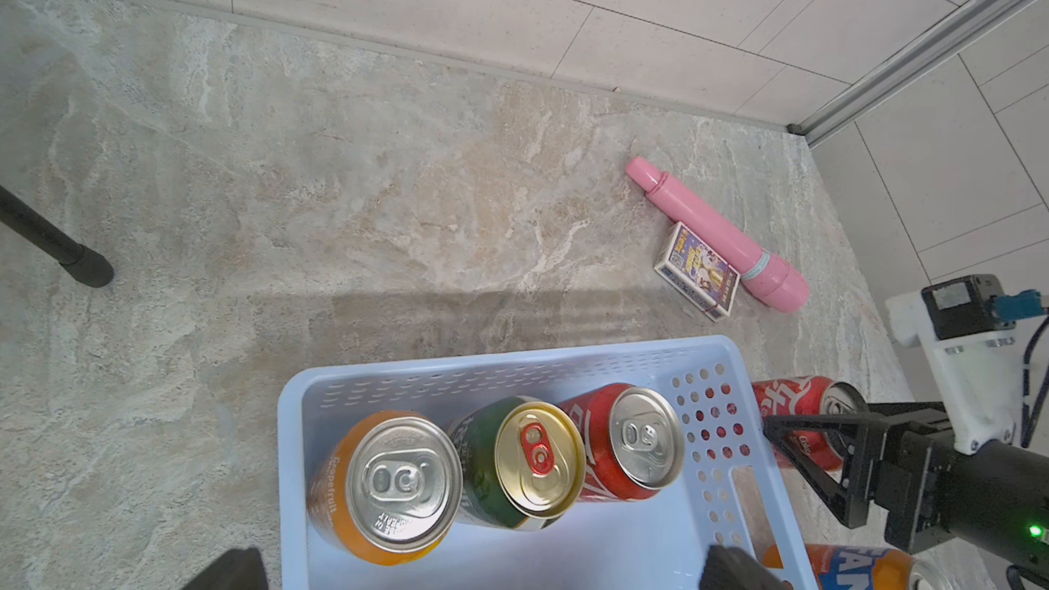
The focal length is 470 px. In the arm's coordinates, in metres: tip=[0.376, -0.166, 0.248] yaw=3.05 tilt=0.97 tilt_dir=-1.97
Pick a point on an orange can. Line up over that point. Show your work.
Orange can: at (386, 490)
Spot straight below the gripper: (368, 546)
Gap right in the image ≈ 0.005 m
Gap up in the image ≈ 0.021 m
Image right, in the arm's axes = (cos(yaw), sin(yaw)) = (cos(3.05), sin(3.05)) = (-0.996, 0.091)
Image up, in the arm's axes = (-sin(yaw), cos(yaw)) = (-0.091, -0.996)
Move = gap right · image right + gap up · image up = 0.005 · (-0.996, 0.091) + 0.021 · (-0.091, -0.996) = (-0.007, -0.020) m
New position = tip + move = (0.376, -0.166) + (-0.007, -0.020) = (0.369, -0.186) m
Length of the move = √((-0.007)² + (-0.020)²) = 0.021 m
Lined up to begin with (within 0.02 m)? 0.021 ≥ 0.02, so no
